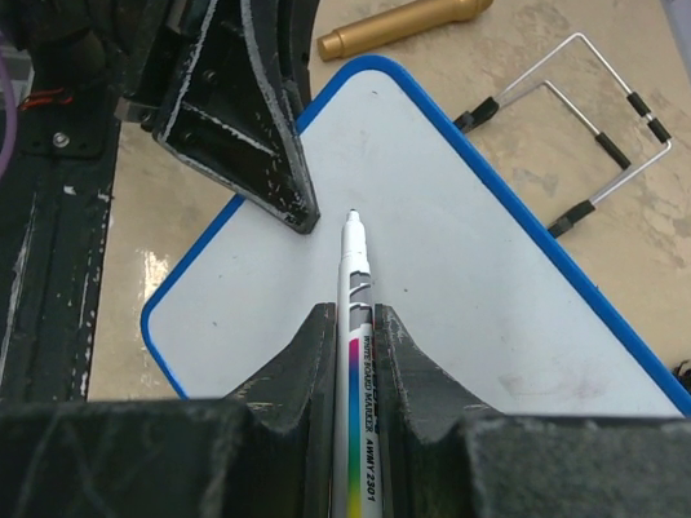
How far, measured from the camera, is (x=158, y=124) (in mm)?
230

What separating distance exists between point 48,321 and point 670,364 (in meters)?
0.584

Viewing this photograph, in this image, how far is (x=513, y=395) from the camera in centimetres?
19.7

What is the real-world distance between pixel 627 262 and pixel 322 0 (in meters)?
0.461

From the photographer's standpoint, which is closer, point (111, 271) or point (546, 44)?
point (111, 271)

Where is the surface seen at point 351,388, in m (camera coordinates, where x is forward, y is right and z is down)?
(0.110, 0.001, 0.028)

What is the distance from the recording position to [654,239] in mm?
555

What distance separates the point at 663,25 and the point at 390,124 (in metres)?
0.703

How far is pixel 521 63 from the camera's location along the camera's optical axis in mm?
618

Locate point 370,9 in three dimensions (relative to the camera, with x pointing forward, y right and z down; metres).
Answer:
(0.609, 0.030, -0.302)

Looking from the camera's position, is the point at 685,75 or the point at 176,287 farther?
the point at 685,75

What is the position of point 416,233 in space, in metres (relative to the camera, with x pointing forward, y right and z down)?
(0.207, 0.029, -0.011)

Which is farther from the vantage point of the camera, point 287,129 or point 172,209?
point 172,209

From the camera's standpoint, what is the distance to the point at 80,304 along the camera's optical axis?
1.424 feet

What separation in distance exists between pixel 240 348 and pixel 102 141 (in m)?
0.325

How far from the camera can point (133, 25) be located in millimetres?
236

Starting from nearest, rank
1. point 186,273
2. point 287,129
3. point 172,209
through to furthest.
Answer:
point 287,129, point 186,273, point 172,209

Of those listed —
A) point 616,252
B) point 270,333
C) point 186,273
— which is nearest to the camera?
point 270,333

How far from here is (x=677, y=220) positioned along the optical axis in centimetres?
57.1

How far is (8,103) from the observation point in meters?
0.414

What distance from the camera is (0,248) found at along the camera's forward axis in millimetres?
435

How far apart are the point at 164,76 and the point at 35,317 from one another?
29.2 cm

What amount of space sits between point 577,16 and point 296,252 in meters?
0.635
